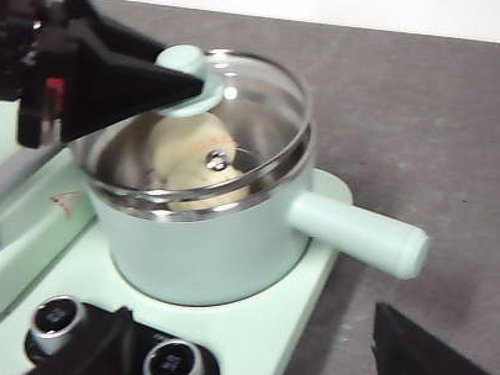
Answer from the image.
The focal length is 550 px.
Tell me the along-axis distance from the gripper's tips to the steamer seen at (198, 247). 19.2 cm
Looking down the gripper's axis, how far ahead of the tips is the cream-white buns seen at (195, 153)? 22.6 cm
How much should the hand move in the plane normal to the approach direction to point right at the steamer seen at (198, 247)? left 3.2 cm, down 7.9 cm
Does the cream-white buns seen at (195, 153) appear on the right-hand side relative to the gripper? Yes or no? no
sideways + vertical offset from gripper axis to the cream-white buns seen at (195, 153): left 3.5 cm, down 3.1 cm
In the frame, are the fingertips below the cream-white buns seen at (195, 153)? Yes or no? yes
